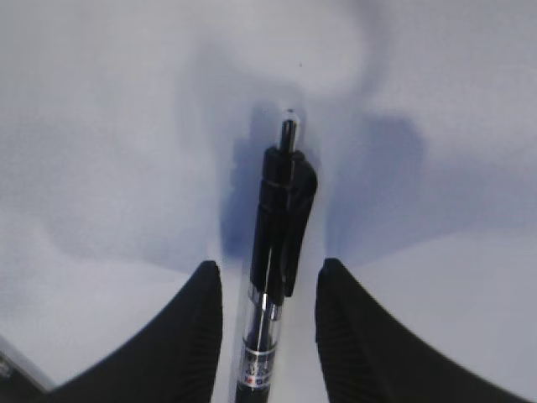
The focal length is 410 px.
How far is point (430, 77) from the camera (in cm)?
11.1
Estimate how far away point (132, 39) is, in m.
0.109
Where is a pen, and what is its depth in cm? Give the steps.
Location: (288, 189)
Edges: (252, 255), (298, 260)
Size in pixels = sqrt((298 - 252)^2 + (260 - 255)^2) = 46 px
True size: about 1.4 cm
Distance = focal length * true size / size in pixels = 410 * 1.4 / 46 = 12.5 cm
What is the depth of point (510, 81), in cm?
11.0
